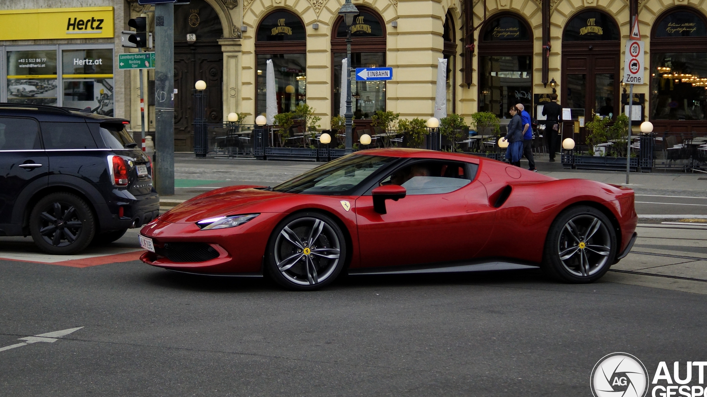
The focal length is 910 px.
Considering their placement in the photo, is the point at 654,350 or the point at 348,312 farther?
the point at 348,312

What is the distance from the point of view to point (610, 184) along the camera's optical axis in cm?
836

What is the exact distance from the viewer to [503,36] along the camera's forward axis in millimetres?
29496

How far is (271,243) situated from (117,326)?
5.14 ft

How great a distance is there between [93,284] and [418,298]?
9.23 feet

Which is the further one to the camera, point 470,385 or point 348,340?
point 348,340

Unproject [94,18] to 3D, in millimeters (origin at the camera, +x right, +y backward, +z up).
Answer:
(-8617, -29984, 6013)

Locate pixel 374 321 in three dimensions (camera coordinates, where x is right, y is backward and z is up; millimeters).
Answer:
(148, -6458, -875)

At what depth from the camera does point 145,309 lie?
6810mm

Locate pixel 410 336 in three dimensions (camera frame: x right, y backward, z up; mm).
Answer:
(374, -6017, -914)

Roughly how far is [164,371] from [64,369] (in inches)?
23.1

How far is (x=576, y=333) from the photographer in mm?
6161

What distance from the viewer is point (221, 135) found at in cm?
2722

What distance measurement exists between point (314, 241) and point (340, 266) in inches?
12.4

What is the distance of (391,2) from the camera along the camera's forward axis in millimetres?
27212

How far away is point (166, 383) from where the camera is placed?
16.1 ft

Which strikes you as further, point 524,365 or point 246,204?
point 246,204

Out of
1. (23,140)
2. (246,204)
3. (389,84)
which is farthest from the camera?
(389,84)

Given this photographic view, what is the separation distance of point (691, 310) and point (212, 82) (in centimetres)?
2436

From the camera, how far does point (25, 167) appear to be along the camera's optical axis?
947cm

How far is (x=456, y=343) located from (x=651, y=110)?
78.9 ft

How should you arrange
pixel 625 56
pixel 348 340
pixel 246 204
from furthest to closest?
pixel 625 56 → pixel 246 204 → pixel 348 340

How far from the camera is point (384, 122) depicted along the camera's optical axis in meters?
25.9
